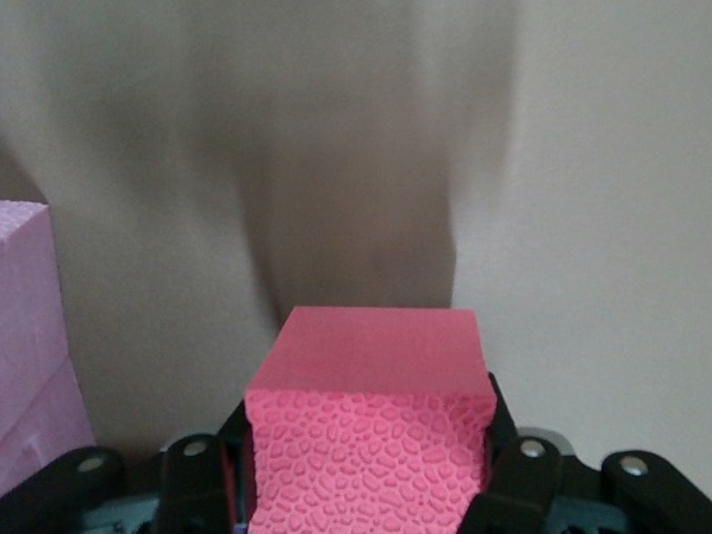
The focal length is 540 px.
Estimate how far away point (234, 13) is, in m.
0.16
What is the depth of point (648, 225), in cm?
20.0
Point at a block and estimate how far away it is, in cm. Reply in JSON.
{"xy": [371, 403], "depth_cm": 12.4}
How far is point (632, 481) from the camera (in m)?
0.10
